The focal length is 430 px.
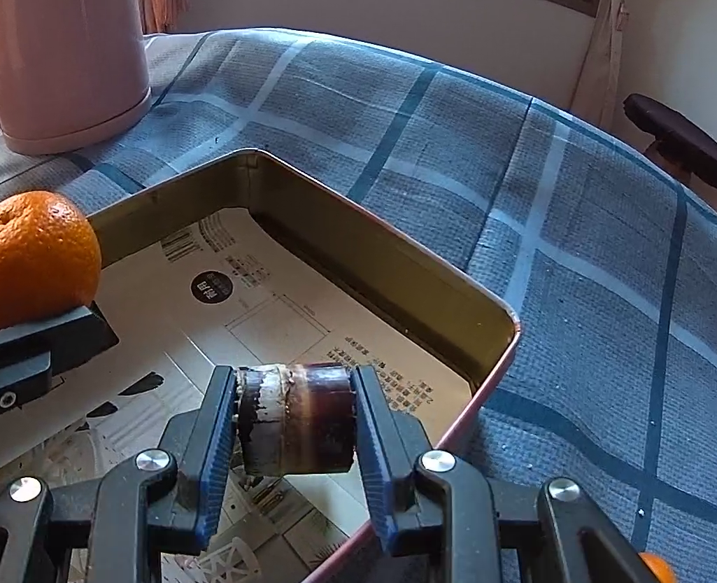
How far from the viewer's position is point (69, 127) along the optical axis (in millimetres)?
242

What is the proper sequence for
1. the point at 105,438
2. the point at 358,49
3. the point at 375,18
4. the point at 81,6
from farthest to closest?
the point at 375,18
the point at 358,49
the point at 81,6
the point at 105,438

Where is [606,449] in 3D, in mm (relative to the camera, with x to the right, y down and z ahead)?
(116, 72, 163)

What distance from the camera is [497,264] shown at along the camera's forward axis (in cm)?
21.6

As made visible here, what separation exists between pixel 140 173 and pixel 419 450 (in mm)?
229

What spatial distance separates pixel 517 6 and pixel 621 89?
92.5cm

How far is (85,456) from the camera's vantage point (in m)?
0.123

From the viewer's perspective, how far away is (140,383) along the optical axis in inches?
5.85

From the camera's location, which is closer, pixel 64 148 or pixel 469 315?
pixel 469 315

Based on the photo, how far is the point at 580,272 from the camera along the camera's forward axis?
22.4 cm

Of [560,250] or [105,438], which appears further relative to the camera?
[560,250]

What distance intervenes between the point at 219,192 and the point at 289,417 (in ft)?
0.430

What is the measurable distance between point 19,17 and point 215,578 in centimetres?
34.2

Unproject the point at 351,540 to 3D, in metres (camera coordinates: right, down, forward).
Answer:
(0.000, 0.057, 0.087)

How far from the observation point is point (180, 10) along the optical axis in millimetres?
710

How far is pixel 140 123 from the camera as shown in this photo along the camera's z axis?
11.35 inches

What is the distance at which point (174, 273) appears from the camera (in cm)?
18.5

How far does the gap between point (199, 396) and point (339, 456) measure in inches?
2.73

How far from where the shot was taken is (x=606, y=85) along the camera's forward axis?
68.22 inches

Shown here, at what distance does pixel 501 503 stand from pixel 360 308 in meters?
0.126

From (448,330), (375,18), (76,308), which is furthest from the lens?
(375,18)

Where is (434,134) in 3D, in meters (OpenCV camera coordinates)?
(0.051, -0.099, 0.259)

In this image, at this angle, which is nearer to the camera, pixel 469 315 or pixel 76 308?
pixel 76 308
